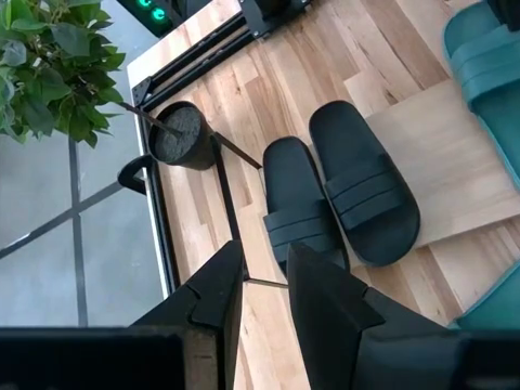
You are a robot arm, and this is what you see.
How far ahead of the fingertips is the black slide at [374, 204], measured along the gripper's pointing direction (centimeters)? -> 30.8 centimeters
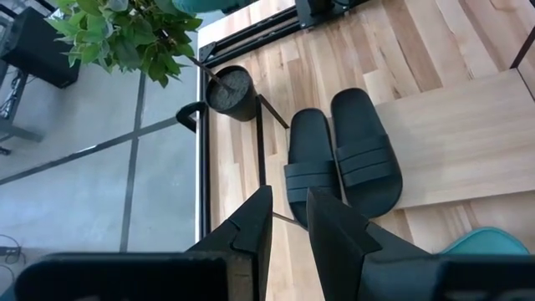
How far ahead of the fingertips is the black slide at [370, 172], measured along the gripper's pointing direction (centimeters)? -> 30.3 centimeters
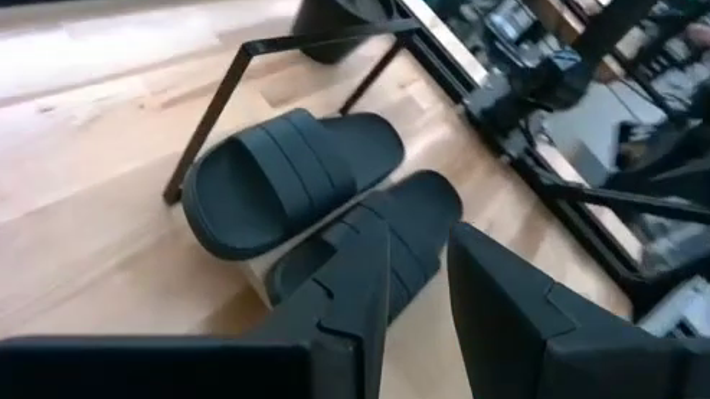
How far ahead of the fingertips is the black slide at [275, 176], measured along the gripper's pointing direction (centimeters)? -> 23.2 centimeters
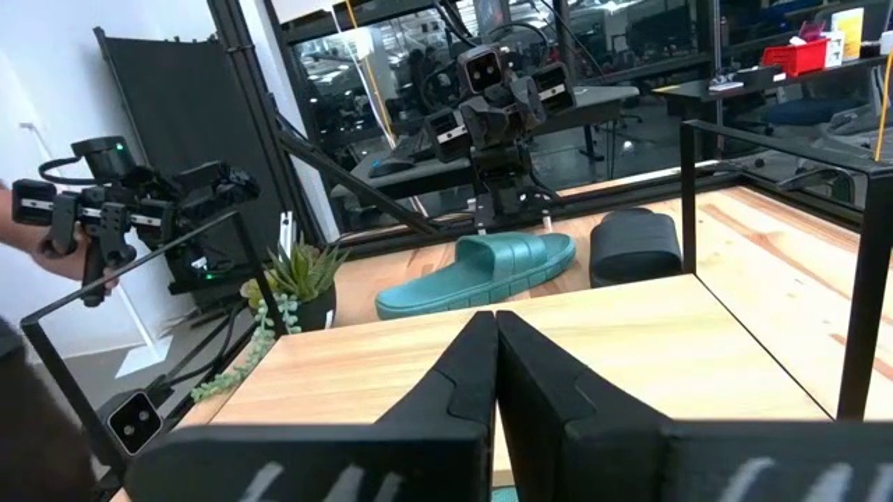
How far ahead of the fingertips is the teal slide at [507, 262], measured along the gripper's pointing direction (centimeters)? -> 39.0 centimeters
